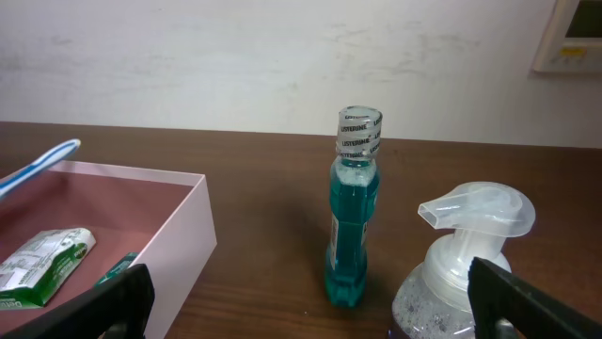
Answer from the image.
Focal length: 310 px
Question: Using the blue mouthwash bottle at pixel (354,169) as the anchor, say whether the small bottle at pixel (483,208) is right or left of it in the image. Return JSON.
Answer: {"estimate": "right"}

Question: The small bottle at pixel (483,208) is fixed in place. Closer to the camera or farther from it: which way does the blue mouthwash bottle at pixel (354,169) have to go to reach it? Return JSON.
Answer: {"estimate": "closer"}

